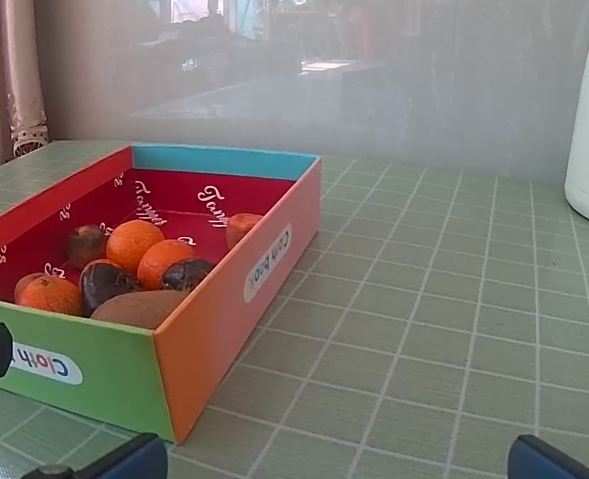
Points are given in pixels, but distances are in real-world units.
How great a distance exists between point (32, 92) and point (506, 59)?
0.657 metres

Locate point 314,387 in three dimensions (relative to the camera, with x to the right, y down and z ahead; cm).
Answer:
(0.9, 7.0, 24.2)

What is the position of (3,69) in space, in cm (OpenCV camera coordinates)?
(-45.2, -27.6, 70.3)

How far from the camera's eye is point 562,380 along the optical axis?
0.238 m

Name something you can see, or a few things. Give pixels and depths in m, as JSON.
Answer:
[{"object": "box", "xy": [203, 323], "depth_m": 0.219}, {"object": "wall", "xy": [493, 57], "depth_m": 0.517}]

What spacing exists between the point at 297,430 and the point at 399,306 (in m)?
0.117

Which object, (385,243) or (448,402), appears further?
(385,243)

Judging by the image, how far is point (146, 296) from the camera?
0.228 meters

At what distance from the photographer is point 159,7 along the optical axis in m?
0.648

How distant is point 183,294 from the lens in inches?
9.23

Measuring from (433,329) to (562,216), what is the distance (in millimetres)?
240

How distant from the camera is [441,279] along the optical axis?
33.4 cm

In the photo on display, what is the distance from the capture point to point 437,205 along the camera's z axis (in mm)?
453

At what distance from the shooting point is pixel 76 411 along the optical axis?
8.64 inches

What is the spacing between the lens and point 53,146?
27.80 inches

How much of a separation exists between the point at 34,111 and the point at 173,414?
2.285 ft

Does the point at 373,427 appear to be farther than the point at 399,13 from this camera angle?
No

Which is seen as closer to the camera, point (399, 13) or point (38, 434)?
point (38, 434)
